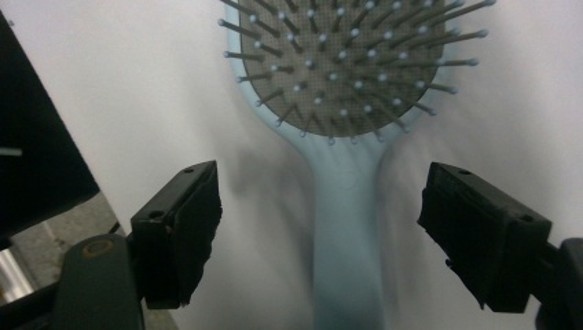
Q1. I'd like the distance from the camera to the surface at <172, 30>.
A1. 4.5 inches

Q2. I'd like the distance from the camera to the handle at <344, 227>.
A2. 4.0 inches

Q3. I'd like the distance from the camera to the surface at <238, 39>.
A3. 3.6 inches

